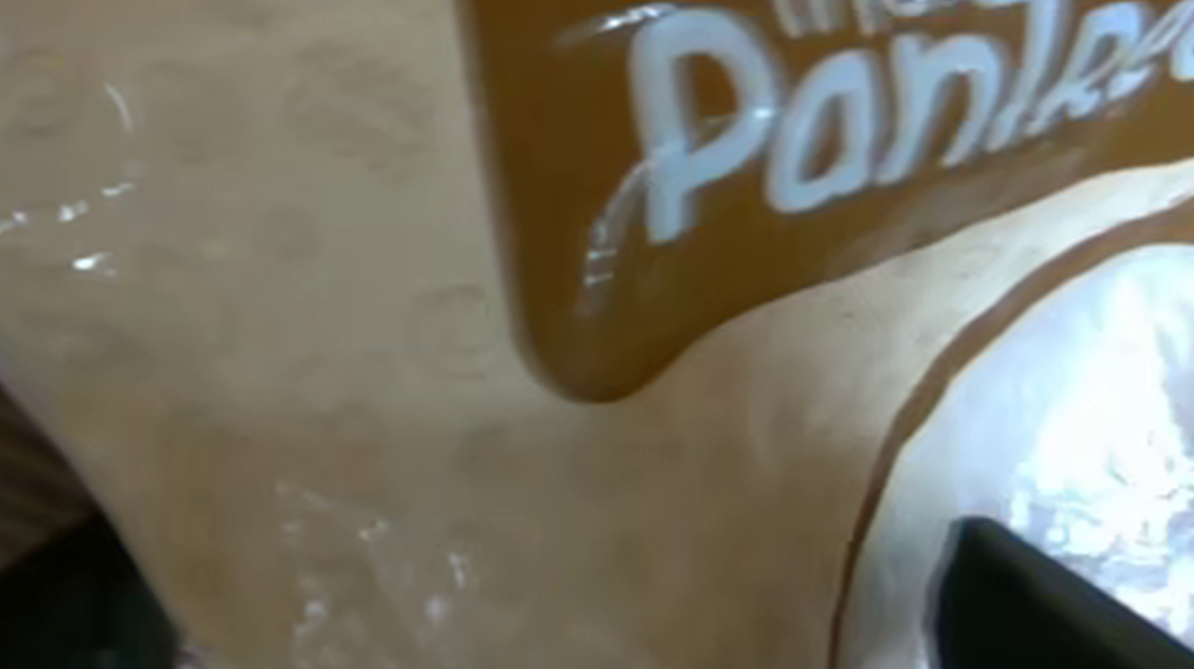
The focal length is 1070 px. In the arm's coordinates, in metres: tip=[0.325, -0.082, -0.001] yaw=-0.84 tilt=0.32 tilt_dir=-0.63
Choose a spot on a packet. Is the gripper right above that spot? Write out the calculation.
Packet: at (644, 152)
Going straight down, the gripper lands at: (530, 566)
Error right in the picture ≈ 0.009 m
Error up in the picture ≈ 0.039 m
Picture right, in the arm's axes = (cos(yaw), sin(yaw)) = (cos(-0.84), sin(-0.84)) = (0.667, -0.745)
Picture up, in the arm's axes = (-sin(yaw), cos(yaw)) = (0.745, 0.667)
Move = error right × picture right + error up × picture up = 0.009 × (0.667, -0.745) + 0.039 × (0.745, 0.667) = (0.035, 0.019) m
Goal = tip + move = (0.325, -0.082) + (0.035, 0.019) = (0.360, -0.063) m
Length of the move = √(0.035² + 0.019²) = 0.040 m
Lined up (within 0.02 m)? 0.040 ≥ 0.02, so no
